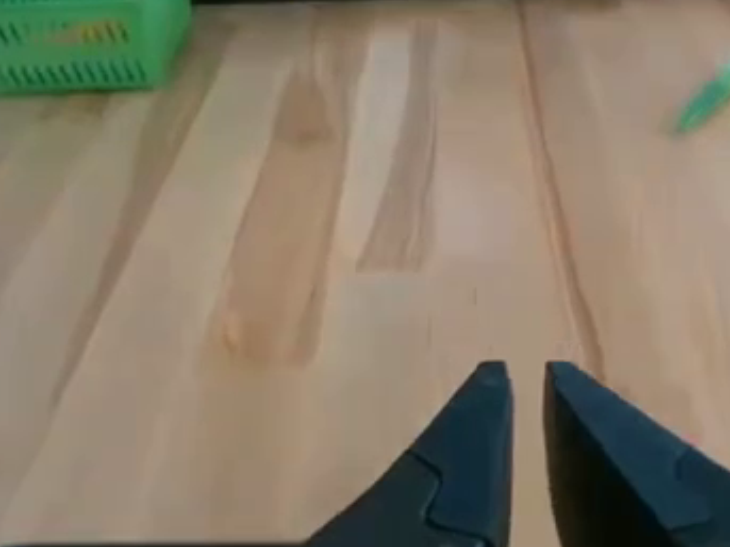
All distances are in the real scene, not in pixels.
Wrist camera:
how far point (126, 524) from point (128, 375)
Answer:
2.4 in
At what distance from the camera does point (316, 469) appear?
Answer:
8.8 in
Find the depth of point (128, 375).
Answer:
10.4 in
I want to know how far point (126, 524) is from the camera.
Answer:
8.7 in
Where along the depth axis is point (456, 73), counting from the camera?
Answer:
15.9 in
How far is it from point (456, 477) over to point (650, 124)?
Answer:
12.7 in
